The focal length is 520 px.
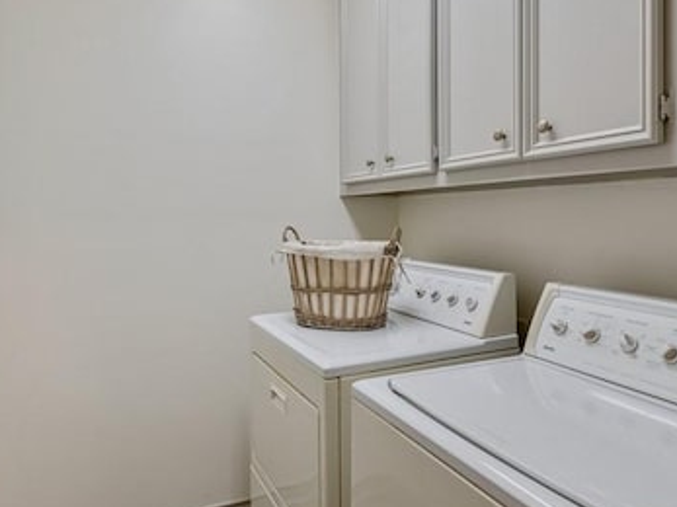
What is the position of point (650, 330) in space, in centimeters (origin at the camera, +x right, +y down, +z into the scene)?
(65, 16, 112)

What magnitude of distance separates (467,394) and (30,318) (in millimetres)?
1586

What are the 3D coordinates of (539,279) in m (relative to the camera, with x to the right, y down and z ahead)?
(0.65, 0.08, 1.73)

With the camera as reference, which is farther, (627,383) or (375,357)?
(375,357)

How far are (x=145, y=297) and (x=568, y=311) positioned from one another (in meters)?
1.52

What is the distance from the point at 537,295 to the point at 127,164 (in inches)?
61.8

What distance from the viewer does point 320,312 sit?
1.64 metres

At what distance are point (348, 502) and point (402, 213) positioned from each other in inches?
57.3

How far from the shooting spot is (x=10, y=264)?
1831 millimetres

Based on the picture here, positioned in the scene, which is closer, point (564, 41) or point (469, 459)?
point (469, 459)

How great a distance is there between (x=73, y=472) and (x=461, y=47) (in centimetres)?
203

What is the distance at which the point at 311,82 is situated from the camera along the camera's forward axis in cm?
227

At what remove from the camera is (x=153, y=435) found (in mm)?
2090

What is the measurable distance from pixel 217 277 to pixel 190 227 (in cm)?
24

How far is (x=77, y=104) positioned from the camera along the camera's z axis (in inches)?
74.0

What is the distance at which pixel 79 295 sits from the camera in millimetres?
1937

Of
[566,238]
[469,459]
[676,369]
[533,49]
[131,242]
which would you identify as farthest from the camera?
[131,242]

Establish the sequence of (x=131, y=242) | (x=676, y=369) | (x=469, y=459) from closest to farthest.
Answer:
1. (x=469, y=459)
2. (x=676, y=369)
3. (x=131, y=242)

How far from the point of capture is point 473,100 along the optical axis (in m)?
1.50

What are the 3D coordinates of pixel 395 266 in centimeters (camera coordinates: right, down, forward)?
(18, 4, 167)

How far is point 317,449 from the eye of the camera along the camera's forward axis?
52.4 inches

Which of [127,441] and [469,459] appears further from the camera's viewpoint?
[127,441]

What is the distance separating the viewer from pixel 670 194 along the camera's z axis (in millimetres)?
1333
